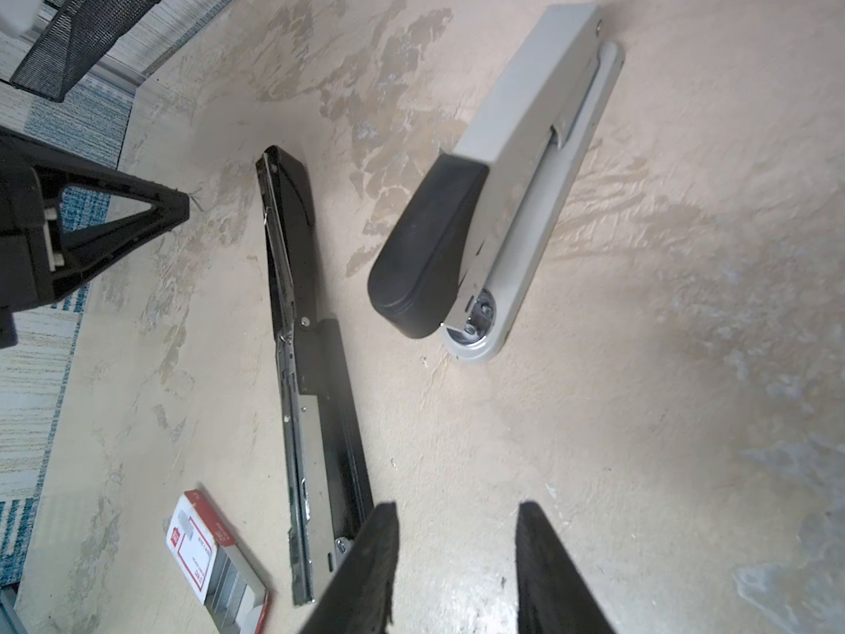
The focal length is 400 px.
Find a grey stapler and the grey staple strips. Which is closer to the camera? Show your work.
Grey stapler: pixel (509, 166), depth ≈ 15.5 cm
Grey staple strips: pixel (229, 592), depth ≈ 25.8 cm
Compare the depths: 15.5 < 25.8
Closer to the camera: grey stapler
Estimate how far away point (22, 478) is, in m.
0.57
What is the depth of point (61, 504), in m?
0.48
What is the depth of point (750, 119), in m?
0.15
